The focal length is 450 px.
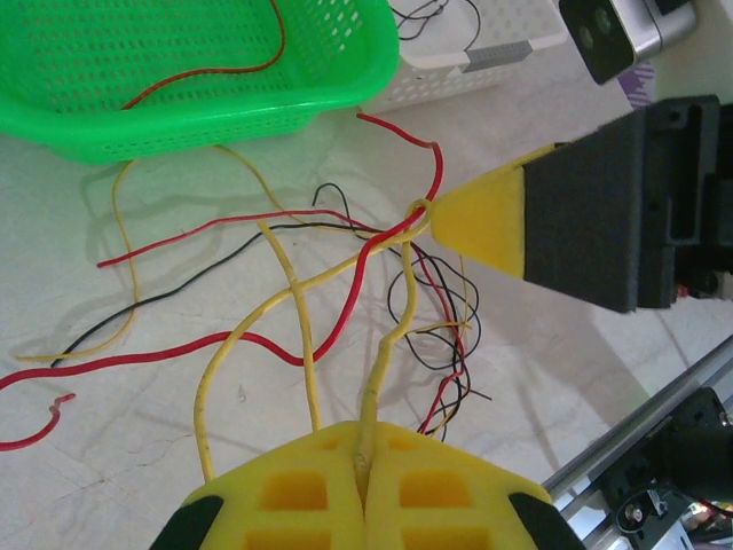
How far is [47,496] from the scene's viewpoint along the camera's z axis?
9.48 inches

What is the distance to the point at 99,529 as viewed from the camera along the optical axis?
246mm

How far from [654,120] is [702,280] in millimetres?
56

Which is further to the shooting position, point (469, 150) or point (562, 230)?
point (469, 150)

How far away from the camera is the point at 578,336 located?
17.02 inches

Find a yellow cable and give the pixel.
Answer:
(378, 378)

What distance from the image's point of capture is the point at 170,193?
0.313 meters

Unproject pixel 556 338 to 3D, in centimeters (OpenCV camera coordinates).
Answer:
(18.4, 5.8, 42.0)

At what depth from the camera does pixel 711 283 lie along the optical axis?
0.140 m

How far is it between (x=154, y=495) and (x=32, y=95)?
0.858ft

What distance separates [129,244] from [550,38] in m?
0.395

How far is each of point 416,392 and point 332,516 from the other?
0.973ft

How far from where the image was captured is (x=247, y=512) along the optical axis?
0.060 meters

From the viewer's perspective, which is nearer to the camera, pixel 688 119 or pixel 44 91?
pixel 688 119

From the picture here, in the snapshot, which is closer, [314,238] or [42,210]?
[42,210]

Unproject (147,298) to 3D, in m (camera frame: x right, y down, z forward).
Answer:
(-0.137, 0.014, 0.288)

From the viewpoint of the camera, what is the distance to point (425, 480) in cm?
7.1

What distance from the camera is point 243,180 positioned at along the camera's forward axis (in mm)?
338
